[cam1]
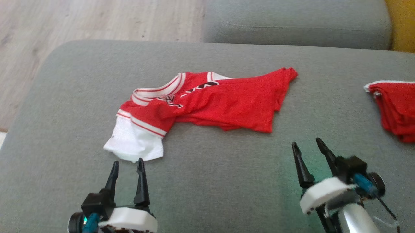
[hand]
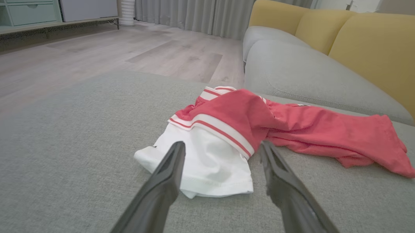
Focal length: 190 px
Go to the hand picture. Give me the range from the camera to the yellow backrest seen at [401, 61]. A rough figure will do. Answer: 75 cm.
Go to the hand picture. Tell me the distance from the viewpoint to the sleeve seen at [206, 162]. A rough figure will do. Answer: 20 cm.
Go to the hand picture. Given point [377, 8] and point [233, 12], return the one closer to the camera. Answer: Point [377, 8].
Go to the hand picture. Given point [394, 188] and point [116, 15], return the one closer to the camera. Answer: Point [394, 188].
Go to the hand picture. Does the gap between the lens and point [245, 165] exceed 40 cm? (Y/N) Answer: N.
